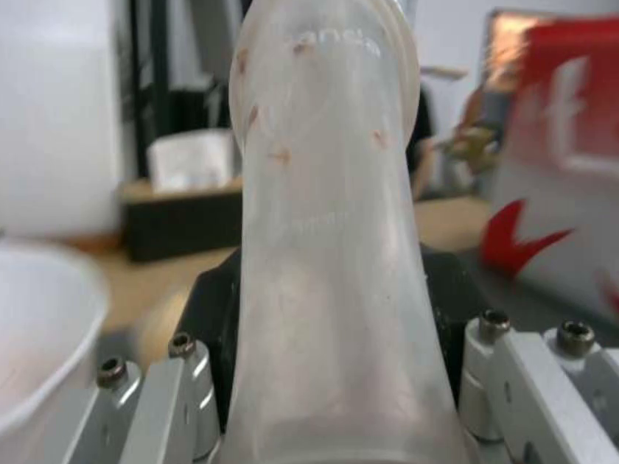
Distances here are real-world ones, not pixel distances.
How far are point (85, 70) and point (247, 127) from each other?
1.643ft

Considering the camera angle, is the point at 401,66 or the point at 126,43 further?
the point at 126,43

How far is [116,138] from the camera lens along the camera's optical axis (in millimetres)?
530

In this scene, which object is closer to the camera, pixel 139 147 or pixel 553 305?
pixel 553 305

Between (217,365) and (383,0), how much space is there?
106 millimetres

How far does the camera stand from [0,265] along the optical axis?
10.90 inches

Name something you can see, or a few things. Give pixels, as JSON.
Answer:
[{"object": "cup", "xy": [329, 260]}]

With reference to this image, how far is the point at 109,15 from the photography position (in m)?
0.482

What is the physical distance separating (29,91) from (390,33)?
1.798 feet

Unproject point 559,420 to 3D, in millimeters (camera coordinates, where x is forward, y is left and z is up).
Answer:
(60, -41, -23)

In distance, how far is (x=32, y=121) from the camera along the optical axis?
48.1 centimetres

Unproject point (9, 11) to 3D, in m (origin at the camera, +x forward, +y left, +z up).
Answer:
(0.439, 0.390, 0.216)

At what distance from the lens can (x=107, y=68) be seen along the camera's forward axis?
0.499m

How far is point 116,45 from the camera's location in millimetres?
495

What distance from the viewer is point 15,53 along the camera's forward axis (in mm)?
452

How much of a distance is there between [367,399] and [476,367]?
27 millimetres

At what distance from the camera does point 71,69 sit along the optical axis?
18.96 inches

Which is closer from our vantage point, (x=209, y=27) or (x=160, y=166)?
(x=160, y=166)
